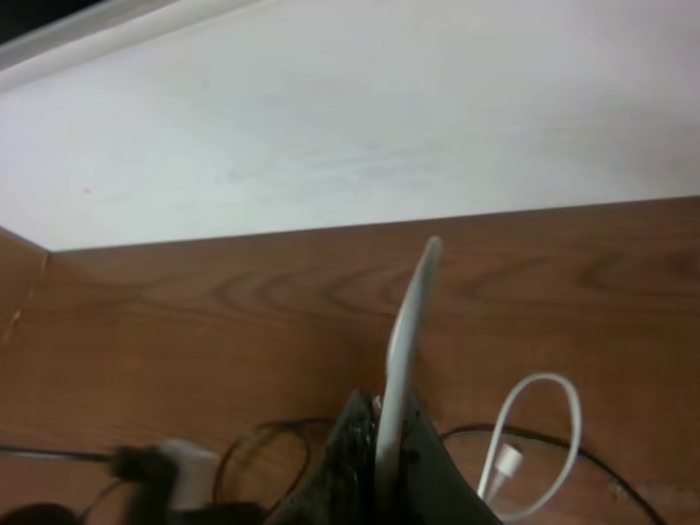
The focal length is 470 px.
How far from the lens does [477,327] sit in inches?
21.57

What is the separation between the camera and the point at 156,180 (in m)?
0.682

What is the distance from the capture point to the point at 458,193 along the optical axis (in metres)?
0.578

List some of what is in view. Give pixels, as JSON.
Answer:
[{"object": "short white cable", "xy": [404, 336]}]

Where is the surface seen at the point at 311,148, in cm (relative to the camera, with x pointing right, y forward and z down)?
(-4.4, 54.7, -13.2)

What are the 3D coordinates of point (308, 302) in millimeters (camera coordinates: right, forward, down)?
(-58, 677, 57)

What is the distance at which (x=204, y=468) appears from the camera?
1.148ft

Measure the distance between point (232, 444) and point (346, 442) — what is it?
0.620 meters

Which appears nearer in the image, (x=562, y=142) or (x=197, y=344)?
(x=562, y=142)

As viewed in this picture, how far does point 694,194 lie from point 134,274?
0.872 metres

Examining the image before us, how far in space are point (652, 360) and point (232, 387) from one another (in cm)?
51.9

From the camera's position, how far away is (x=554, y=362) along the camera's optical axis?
49.3 cm

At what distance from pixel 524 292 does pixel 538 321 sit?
3.9 centimetres

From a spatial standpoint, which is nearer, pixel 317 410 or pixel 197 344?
pixel 317 410

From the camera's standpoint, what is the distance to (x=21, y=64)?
0.530 meters

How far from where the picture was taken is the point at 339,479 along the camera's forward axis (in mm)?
61

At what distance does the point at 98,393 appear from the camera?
0.792 meters

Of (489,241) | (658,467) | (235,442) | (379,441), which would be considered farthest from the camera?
(235,442)
